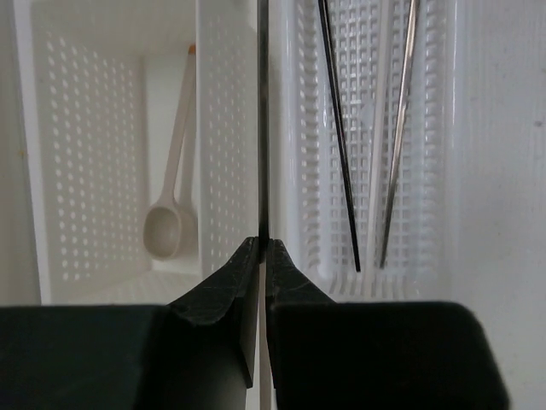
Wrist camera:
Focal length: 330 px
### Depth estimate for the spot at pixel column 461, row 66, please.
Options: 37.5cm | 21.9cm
21.9cm

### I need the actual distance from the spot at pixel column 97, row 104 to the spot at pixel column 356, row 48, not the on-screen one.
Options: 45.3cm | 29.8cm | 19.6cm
19.6cm

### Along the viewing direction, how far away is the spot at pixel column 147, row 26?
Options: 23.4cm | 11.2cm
23.4cm

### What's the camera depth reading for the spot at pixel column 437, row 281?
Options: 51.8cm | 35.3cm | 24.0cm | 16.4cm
24.0cm

